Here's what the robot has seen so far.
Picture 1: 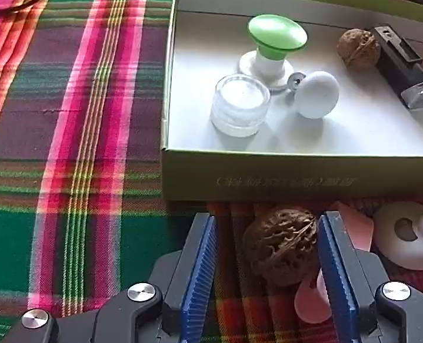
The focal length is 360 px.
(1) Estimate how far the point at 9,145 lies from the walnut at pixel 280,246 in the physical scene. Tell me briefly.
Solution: About 0.14 meters.
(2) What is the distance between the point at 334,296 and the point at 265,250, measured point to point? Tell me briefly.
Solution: 0.04 meters
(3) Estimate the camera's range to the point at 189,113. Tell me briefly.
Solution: I'd estimate 0.18 meters.
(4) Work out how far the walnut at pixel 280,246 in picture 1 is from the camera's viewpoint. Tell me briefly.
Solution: It's about 0.12 meters away.
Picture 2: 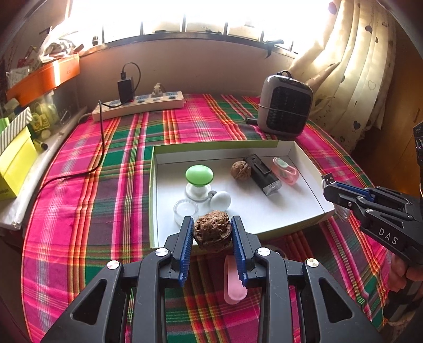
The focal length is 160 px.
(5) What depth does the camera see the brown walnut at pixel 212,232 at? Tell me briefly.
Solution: Somewhere near 0.10 meters.
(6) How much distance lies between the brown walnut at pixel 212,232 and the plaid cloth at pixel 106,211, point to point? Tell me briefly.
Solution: roughly 0.16 meters
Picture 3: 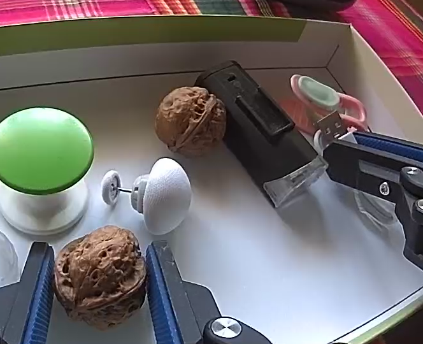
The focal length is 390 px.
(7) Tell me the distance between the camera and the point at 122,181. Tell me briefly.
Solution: Around 0.15 meters.
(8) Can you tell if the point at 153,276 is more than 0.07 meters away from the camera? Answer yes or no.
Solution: Yes.
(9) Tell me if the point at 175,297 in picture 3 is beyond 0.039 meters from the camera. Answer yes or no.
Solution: Yes.
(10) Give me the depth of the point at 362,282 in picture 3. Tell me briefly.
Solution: Roughly 0.16 meters from the viewpoint.
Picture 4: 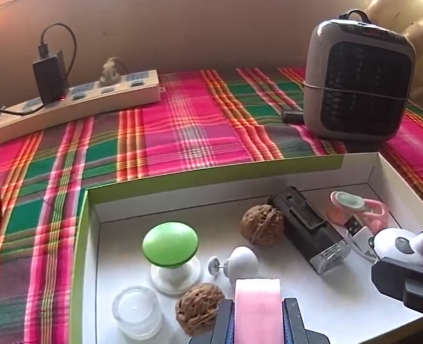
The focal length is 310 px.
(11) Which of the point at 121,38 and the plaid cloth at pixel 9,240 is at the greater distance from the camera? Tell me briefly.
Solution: The point at 121,38 is farther.
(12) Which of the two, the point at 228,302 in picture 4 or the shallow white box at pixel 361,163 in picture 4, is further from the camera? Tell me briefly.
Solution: The shallow white box at pixel 361,163 in picture 4.
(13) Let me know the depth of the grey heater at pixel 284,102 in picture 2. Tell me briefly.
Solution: Somewhere near 0.28 meters.
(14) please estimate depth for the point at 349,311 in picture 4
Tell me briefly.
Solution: It's roughly 0.16 meters from the lens.
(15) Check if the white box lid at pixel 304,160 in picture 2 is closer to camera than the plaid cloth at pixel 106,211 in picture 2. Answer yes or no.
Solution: No.
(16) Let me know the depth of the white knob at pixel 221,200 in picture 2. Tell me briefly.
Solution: I'd say 0.18 meters.
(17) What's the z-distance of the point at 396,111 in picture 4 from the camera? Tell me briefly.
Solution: It's roughly 0.28 meters from the lens.
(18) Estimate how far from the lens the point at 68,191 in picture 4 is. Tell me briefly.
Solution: Close to 0.26 meters.
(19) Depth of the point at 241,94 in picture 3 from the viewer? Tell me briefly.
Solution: Its depth is about 0.17 meters.
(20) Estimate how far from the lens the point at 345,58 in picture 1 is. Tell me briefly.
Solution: 0.21 meters, roughly.
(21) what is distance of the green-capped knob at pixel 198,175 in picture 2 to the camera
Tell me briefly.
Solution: It's 0.19 meters away.
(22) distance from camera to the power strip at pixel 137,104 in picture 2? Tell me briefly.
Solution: About 0.35 meters.
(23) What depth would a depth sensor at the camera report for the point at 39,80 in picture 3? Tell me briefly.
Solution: Close to 0.16 meters.
